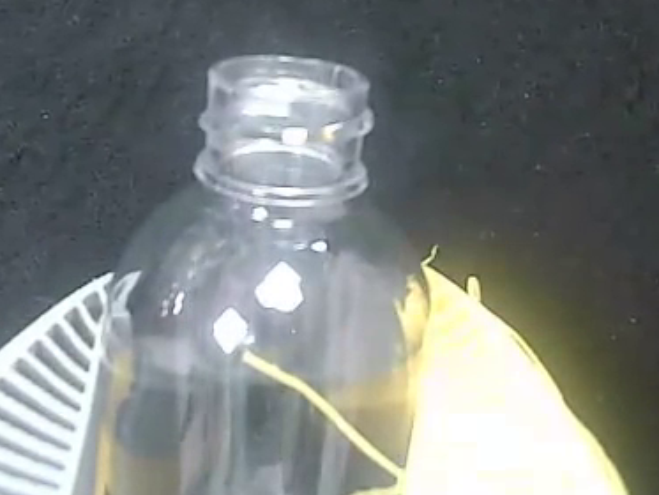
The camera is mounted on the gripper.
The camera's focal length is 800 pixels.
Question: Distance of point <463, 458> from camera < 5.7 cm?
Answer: no

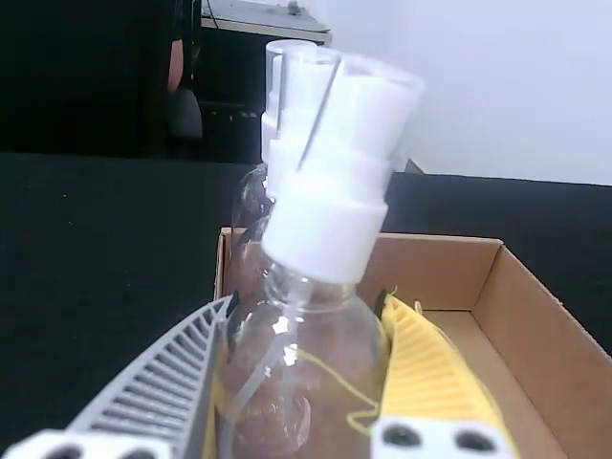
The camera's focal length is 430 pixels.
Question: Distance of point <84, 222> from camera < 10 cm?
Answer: no

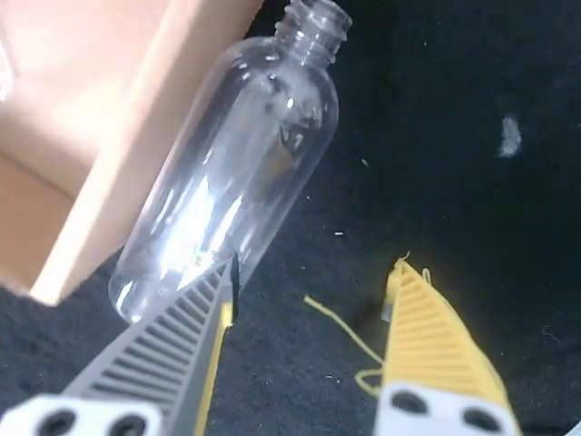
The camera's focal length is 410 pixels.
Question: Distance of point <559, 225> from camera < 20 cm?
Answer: yes

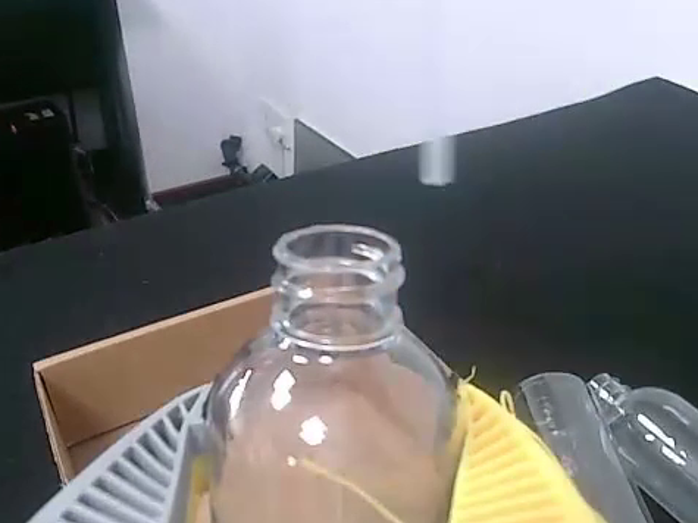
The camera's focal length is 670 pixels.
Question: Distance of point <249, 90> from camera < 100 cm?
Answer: no

